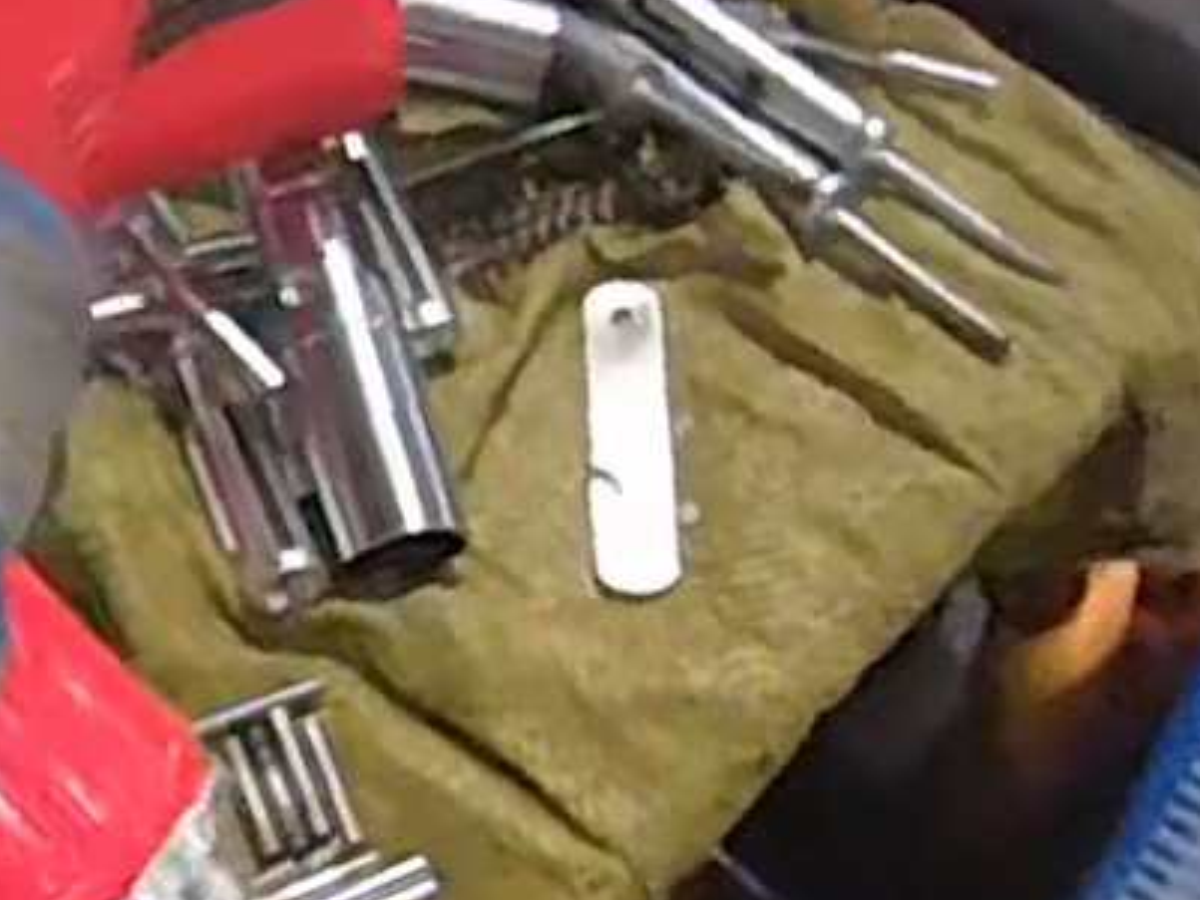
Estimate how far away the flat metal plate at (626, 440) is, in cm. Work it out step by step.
Opposite edges: (628, 279), (638, 602)
True size ~ 7.5 cm
Size in pixels = sqrt((638 - 628)**2 + (602 - 279)**2) = 323 px
Focal length ~ 2230 px
Distance = focal length * true size / size in pixels = 2230 * 7.5 / 323 = 51.8 cm
